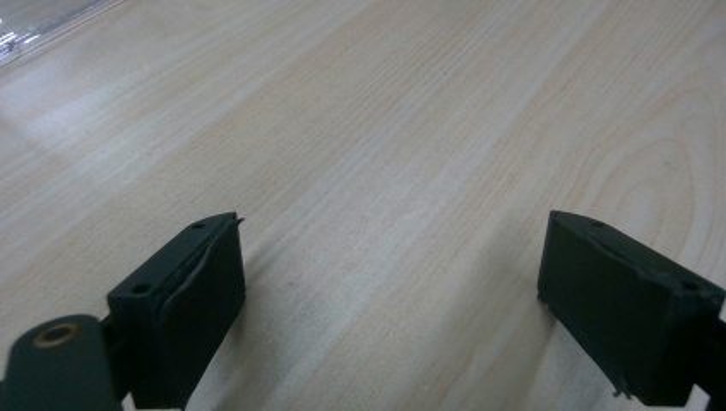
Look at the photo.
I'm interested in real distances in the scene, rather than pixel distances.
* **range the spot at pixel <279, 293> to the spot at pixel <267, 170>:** 0.042 metres
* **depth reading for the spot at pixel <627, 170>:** 0.127 metres
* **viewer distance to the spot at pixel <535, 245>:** 0.113 metres
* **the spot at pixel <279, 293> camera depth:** 0.104 metres
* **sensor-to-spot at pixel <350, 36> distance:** 0.158 metres
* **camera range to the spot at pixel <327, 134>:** 0.132 metres
